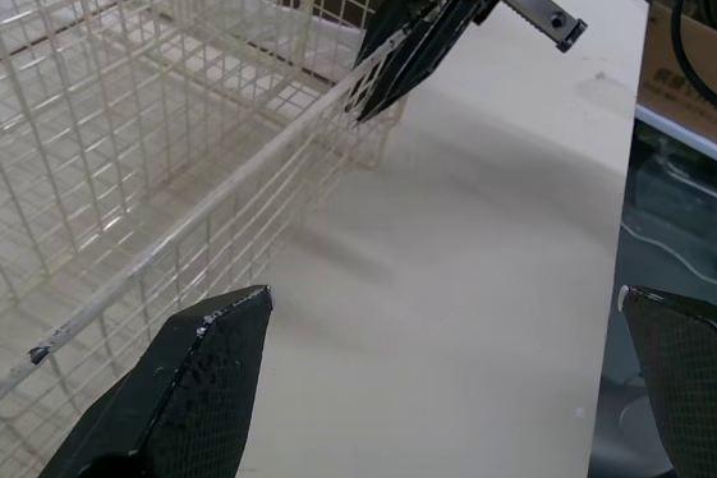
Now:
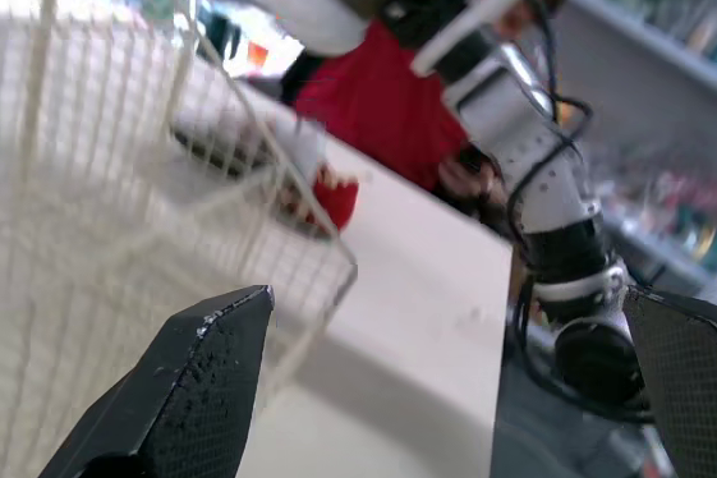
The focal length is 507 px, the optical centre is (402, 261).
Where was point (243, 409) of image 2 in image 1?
on the gripper
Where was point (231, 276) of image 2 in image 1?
[318, 48]
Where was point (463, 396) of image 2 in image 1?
[587, 160]
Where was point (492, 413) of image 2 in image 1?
[622, 176]
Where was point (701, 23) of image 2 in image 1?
out of view
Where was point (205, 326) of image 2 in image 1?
on the gripper
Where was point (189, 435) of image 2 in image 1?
on the gripper
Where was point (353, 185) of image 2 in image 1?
out of view
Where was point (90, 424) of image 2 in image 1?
on the gripper
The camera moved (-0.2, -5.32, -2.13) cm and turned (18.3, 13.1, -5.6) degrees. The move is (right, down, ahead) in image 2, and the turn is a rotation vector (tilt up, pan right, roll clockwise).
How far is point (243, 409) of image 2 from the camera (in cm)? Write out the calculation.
Match in image 1: it moves with the camera, so can't triangulate
Estimated depth: about 8.4 cm
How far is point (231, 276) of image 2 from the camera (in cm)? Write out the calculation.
Match in image 1: (318, 48)
Lens distortion: small
With the camera's turn undone = (318, 48) rotated by (-18.3, -13.1, 5.6) degrees = (217, 202)
Disparity in y = 202 - 276 = -74 px
Pixels from centre = 202 - 261 = -59 px
Depth = (focal length * move down - pixels from centre * move ahead) / disparity = (507 * (-5.32) - (-59) * (-2.13)) / (-74) = (-2697.24 - 125.67) / (-74) = -2822.91 / (-74) = 38.1 cm
